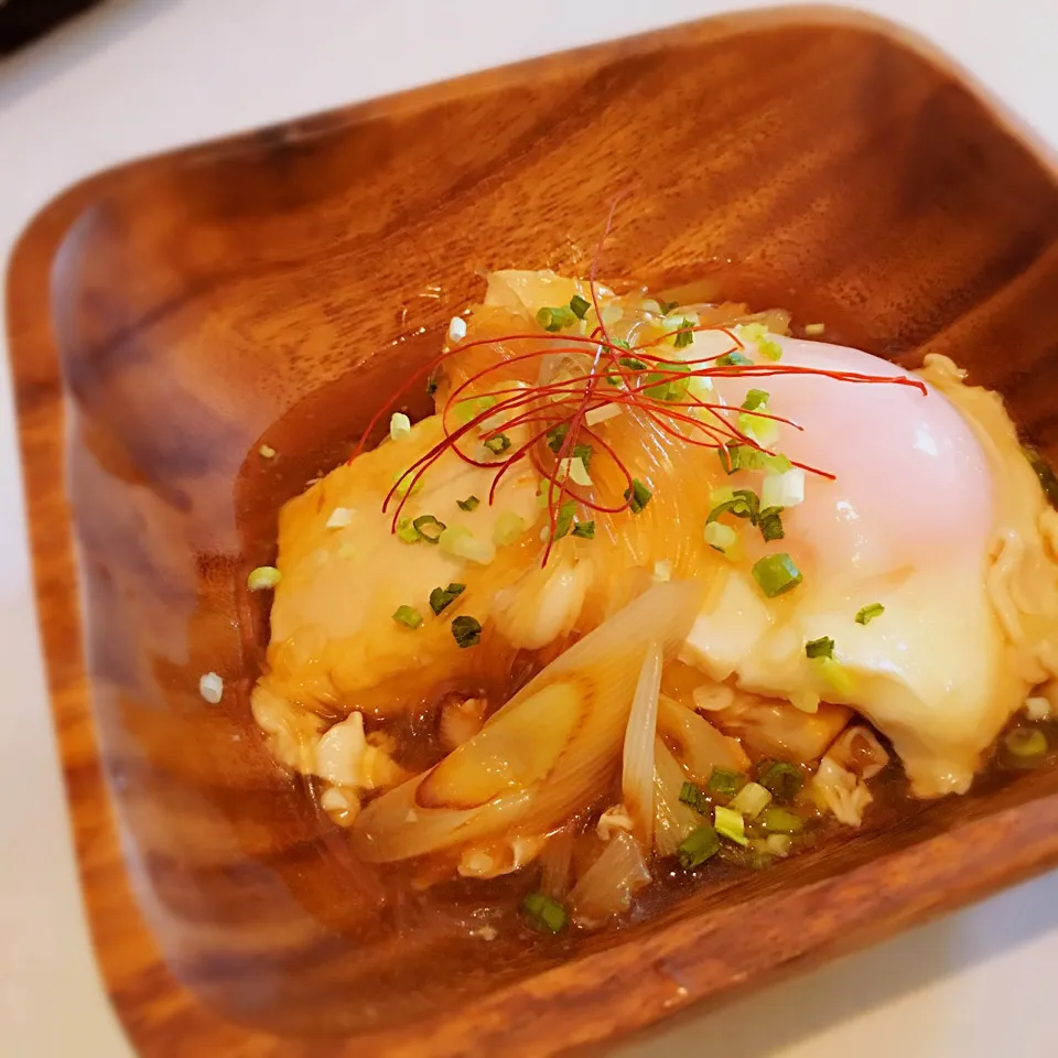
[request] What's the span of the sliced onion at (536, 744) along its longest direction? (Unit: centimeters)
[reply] Probably 5.6 cm.
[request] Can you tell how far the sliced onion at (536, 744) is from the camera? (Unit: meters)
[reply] It's about 0.205 m away.
